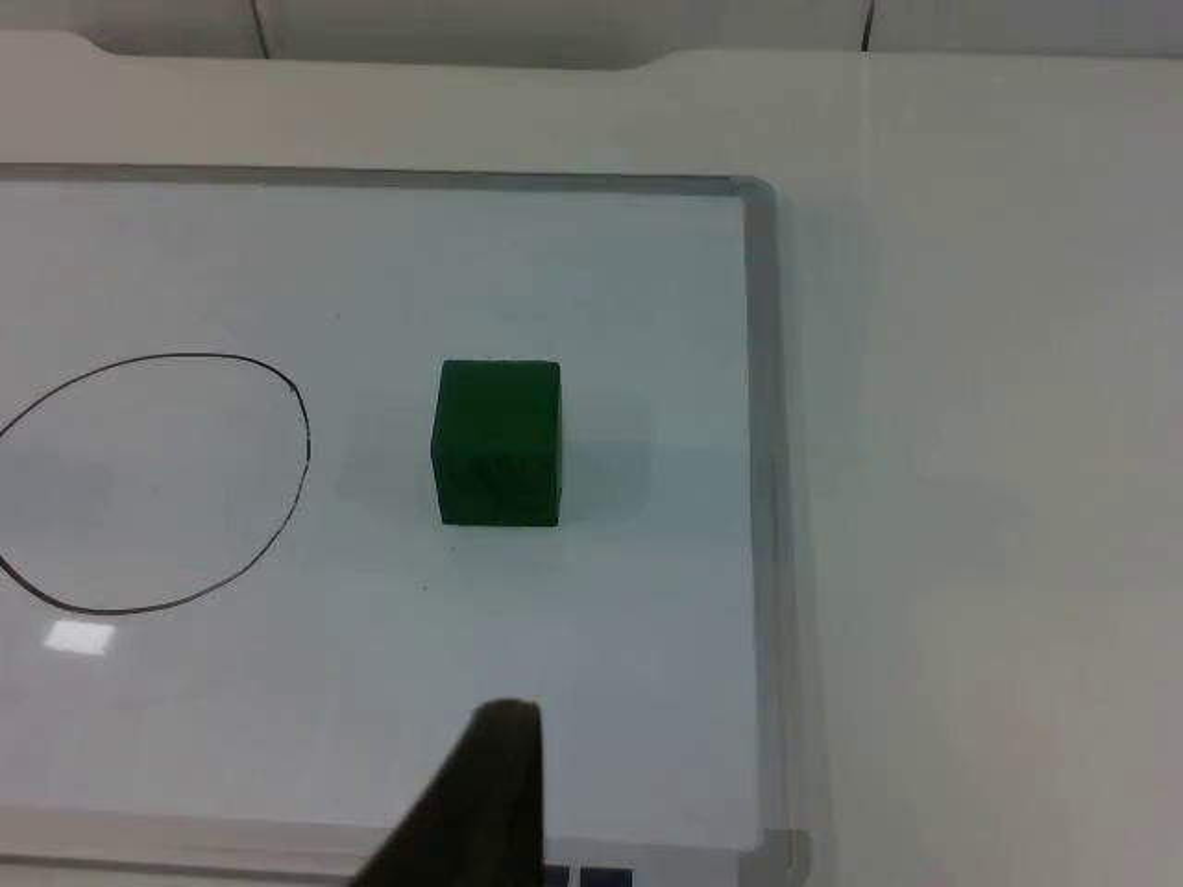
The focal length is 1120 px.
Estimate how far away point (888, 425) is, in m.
0.507
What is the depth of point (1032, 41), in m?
0.709
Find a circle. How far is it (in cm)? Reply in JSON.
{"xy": [154, 472], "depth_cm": 50.0}
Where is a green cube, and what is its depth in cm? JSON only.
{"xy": [500, 407], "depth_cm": 44.7}
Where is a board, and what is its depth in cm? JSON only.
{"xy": [302, 693], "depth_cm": 42.7}
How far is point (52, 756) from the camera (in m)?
0.414
